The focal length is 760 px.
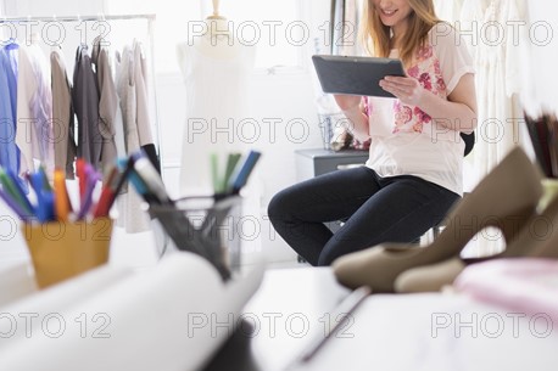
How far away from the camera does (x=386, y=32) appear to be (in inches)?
82.8

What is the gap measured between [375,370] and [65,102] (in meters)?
2.69

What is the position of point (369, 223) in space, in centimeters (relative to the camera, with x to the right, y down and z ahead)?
(22, 9, 182)

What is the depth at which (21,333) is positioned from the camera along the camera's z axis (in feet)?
1.46

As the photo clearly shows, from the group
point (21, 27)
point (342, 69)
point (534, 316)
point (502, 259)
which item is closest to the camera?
point (534, 316)

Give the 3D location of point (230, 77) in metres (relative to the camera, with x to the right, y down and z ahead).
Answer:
(-0.16, -0.36, 2.53)

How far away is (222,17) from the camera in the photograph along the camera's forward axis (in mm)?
2486

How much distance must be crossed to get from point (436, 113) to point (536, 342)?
1.45 meters

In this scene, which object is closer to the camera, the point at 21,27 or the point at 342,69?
the point at 342,69

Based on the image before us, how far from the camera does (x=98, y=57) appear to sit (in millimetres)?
3001

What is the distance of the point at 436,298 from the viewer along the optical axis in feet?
2.10

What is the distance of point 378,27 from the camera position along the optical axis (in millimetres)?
2079

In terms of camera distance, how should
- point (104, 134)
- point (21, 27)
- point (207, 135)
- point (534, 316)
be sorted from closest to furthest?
1. point (534, 316)
2. point (207, 135)
3. point (104, 134)
4. point (21, 27)

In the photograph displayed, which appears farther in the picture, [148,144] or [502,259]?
[148,144]

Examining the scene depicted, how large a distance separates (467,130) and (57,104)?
1.69 metres

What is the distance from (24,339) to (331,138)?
12.8 ft

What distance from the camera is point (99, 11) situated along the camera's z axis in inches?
170

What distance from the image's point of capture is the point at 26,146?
9.82ft

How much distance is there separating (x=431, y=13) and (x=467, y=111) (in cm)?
30

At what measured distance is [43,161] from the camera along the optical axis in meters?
3.04

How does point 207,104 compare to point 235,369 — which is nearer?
point 235,369

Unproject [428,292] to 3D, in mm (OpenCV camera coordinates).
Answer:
(134, 96, 685)

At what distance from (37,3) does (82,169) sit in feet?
12.6
